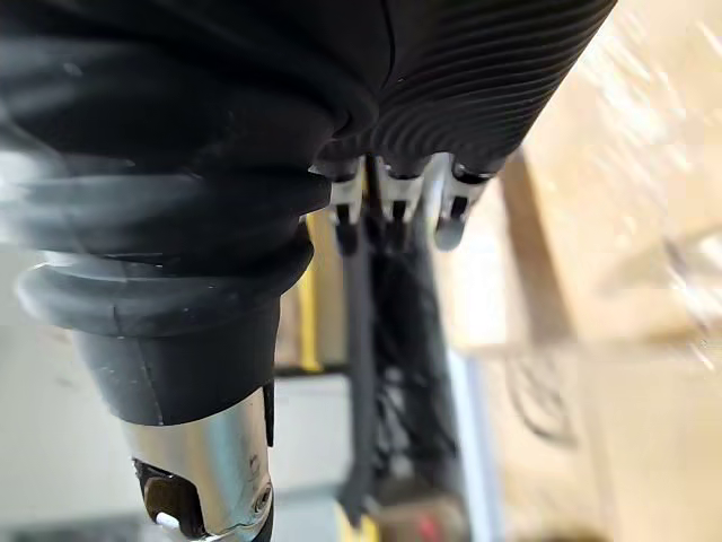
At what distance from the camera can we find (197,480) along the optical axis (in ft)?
0.245

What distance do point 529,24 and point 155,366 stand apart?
84mm

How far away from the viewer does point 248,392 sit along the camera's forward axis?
0.074 meters

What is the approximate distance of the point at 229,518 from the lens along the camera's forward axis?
8.2cm

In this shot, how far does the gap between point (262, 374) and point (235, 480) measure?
0.027 meters

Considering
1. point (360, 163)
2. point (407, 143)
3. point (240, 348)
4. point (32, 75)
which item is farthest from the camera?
point (360, 163)

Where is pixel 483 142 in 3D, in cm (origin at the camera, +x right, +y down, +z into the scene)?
(3.5, -3.8, 9.1)

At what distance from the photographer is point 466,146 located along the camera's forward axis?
0.092 m

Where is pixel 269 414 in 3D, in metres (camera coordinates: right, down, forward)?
(-0.022, 0.035, 0.090)

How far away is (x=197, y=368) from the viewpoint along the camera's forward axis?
0.209ft

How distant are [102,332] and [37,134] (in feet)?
0.097

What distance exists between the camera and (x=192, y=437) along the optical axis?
70 mm

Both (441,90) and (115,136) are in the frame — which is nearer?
(115,136)

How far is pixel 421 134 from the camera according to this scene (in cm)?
8.5

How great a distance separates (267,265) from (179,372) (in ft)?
0.084

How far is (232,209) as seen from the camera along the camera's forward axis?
5.0 cm

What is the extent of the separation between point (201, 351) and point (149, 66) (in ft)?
0.146

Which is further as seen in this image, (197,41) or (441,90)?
(441,90)

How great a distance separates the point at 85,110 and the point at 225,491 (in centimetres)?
7.9

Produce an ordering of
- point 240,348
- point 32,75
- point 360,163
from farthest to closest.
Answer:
point 360,163
point 240,348
point 32,75

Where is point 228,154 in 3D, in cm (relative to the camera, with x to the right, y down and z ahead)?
(-1.7, -1.8, 4.7)

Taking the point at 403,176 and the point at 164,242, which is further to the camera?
the point at 403,176

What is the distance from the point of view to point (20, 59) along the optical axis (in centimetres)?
3.4
